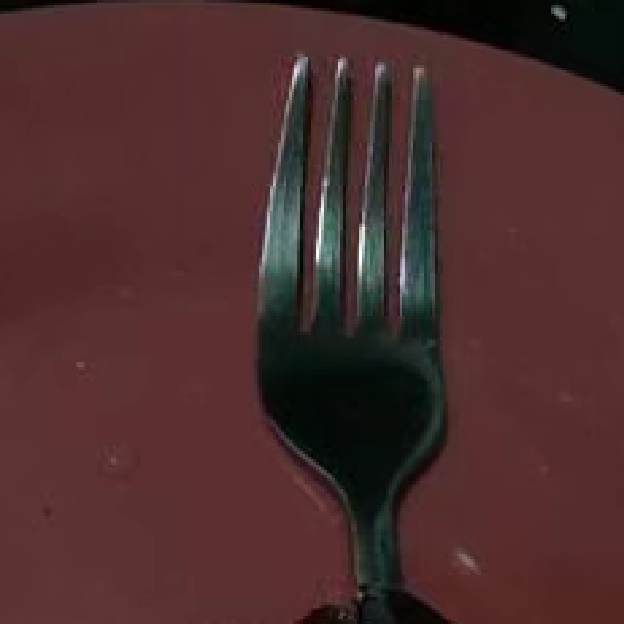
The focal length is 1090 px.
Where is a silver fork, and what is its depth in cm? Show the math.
Pixel: (352, 382)
Edges: (257, 324), (436, 324)
Apparent size = 436 − 257 = 179 px
True size ≈ 2.2 cm
Depth = focal length × true size / apparent size = 1090 × 2.2 / 179 = 13.4 cm
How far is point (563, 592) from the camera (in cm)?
13.0
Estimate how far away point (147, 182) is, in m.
0.138
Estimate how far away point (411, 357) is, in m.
0.134
